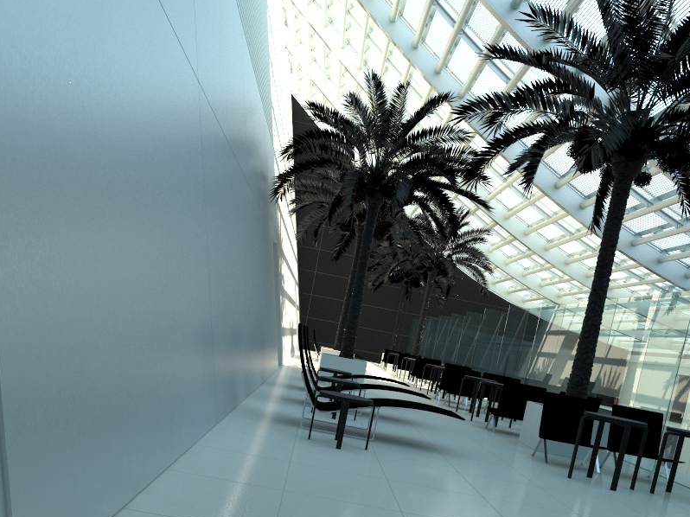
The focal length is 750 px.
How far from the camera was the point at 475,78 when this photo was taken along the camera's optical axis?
22.0 metres

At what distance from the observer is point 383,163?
17.1 m

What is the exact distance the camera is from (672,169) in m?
11.2

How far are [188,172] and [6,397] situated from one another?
439 centimetres

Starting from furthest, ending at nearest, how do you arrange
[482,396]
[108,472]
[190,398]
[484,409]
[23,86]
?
[484,409] → [482,396] → [190,398] → [108,472] → [23,86]

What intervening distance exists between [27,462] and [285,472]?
10.4 ft

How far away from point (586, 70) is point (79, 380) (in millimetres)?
10536

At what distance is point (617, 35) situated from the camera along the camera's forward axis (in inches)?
436

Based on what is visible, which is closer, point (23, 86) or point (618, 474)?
point (23, 86)

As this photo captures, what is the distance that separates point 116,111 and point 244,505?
7.61ft

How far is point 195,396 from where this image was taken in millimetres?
6250

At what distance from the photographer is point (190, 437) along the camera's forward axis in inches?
231

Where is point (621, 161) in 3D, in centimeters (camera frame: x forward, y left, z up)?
(1145, -395, 134)

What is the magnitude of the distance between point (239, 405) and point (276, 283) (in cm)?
1139

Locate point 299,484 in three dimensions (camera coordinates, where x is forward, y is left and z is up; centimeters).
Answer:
(519, 32, -159)

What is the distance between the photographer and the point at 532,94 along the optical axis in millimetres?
11534

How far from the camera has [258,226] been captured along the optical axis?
14.3 meters

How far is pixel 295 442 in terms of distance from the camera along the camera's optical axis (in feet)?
23.5

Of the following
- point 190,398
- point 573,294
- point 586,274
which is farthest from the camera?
point 573,294

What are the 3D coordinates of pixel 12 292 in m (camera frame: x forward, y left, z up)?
(2.65, 1.16, -0.12)

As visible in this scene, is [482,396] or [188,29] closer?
[188,29]

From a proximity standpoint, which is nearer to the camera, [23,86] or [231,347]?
[23,86]

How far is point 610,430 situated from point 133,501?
7.64 m
